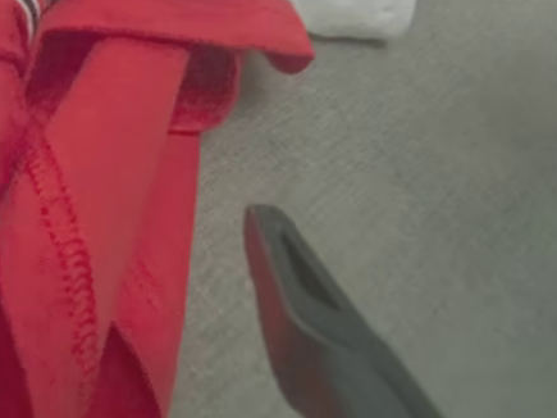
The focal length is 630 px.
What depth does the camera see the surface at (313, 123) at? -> 8.9 inches
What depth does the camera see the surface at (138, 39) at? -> 5.8 inches
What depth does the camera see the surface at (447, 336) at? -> 8.0 inches
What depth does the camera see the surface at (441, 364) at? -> 7.7 inches
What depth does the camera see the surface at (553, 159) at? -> 10.8 inches
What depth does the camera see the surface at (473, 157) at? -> 10.0 inches
